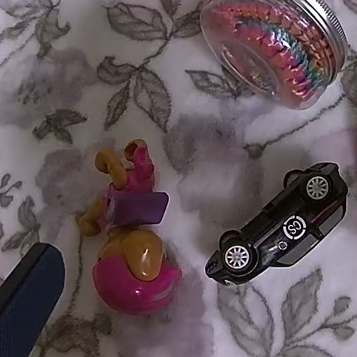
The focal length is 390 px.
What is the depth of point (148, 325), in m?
0.18
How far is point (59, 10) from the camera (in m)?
0.26
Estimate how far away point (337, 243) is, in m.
0.18
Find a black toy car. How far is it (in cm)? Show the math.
Position in the image: (281, 223)
Edges: (222, 284), (340, 173)
Size in pixels = sqrt((340 - 222)^2 + (284 - 173)^2) = 162 px
Actual size: about 6.9 cm
Depth = focal length * actual size / size in pixels = 390 * 6.9 / 162 = 16.6 cm
